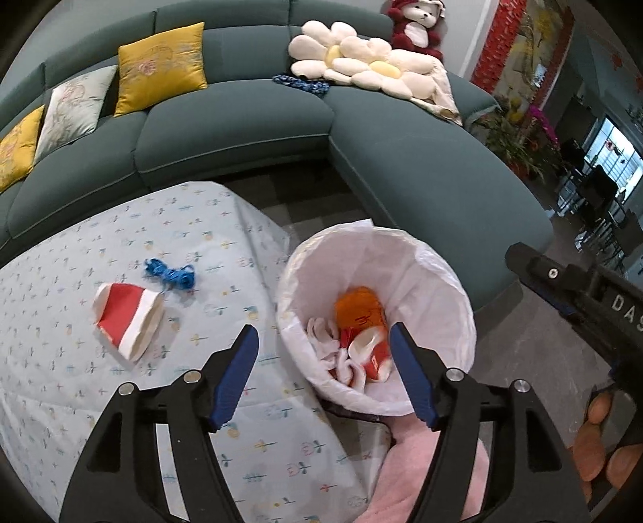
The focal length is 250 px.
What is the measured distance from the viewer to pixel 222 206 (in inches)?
14.28

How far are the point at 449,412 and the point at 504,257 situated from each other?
610 mm

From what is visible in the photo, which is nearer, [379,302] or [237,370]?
[237,370]

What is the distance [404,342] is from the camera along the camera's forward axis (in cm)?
10.3

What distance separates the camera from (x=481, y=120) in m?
1.214

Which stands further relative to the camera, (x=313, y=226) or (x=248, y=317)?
(x=313, y=226)

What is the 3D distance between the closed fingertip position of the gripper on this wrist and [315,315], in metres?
0.320

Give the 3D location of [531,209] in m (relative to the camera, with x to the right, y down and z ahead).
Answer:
(0.762, -0.189, 0.652)

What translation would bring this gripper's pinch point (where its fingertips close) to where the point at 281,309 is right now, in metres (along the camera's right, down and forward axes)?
(-0.041, 0.014, 0.118)

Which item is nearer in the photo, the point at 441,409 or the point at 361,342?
the point at 441,409

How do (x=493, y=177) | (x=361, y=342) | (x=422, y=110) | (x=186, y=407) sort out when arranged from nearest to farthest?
(x=186, y=407) → (x=361, y=342) → (x=493, y=177) → (x=422, y=110)

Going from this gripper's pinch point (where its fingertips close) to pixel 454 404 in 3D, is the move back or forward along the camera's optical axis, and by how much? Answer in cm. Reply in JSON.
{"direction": "back", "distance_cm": 6.8}

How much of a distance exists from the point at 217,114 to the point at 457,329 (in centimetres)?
85.2

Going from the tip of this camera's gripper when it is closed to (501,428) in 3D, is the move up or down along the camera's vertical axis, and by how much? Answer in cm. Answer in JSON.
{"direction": "down", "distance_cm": 2.8}

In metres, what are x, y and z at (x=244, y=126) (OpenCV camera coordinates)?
(-0.247, -0.428, 0.674)

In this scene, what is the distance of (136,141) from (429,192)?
0.905 metres

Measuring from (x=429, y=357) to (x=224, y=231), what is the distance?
31.7 cm

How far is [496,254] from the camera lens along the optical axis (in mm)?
503

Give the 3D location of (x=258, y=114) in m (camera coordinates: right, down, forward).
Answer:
(-0.211, -0.481, 0.690)

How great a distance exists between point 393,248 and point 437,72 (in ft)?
3.907

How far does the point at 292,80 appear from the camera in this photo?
0.832m

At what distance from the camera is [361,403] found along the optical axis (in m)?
0.205

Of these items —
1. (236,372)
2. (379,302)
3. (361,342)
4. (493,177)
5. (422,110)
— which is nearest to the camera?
(236,372)

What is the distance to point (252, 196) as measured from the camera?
1004mm

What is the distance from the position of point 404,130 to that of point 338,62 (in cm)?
61.8

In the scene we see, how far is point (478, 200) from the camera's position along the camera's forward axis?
1.915 ft

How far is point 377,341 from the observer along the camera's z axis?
404 millimetres
